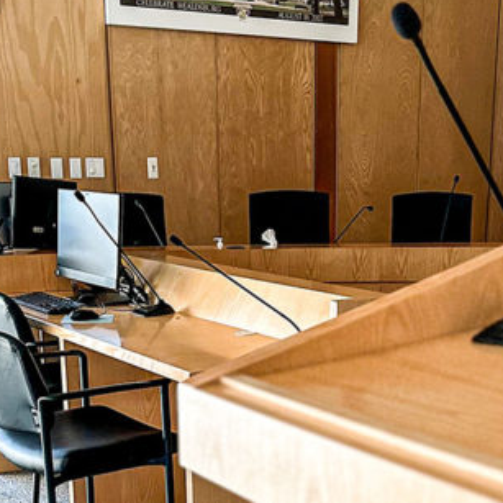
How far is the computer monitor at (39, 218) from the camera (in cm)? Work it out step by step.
Edges: (43, 178), (43, 250)
Actual span parallel to the image plane ≈ 32.3 cm
Span in the image = 250 - 178 = 72 px
Focal length ≈ 700 px
Depth = focal length × actual span / span in the image = 700 × 32.3 / 72 = 314.0 cm
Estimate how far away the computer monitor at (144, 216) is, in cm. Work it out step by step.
Edges: (144, 193), (144, 247)
Actual span parallel to the image plane ≈ 28.4 cm
Span in the image = 247 - 193 = 54 px
Depth = focal length × actual span / span in the image = 700 × 28.4 / 54 = 368.1 cm
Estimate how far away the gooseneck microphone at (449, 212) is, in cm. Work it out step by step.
Edges: (457, 174), (440, 241)
Actual span parallel to the image plane ≈ 40.2 cm
Span in the image = √((457 - 440)² + (241 - 174)²) = 69 px
Depth = focal length × actual span / span in the image = 700 × 40.2 / 69 = 407.8 cm
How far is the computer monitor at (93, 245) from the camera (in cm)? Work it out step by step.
Edges: (89, 191), (88, 284)
Actual span parallel to the image plane ≈ 36.5 cm
Span in the image = √((89 - 88)² + (284 - 191)²) = 93 px
Depth = focal length × actual span / span in the image = 700 × 36.5 / 93 = 274.7 cm
